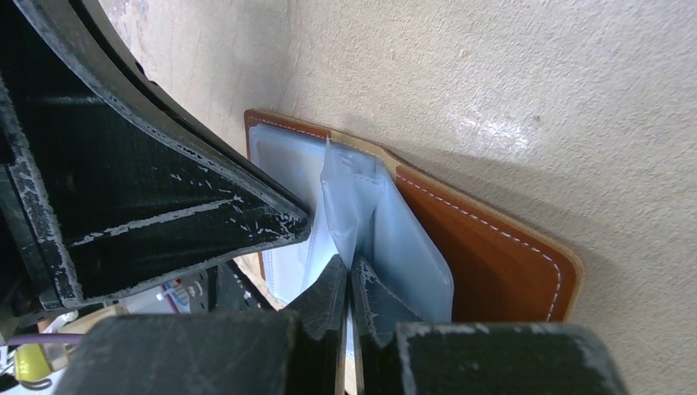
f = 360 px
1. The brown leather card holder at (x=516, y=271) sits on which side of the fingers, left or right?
right
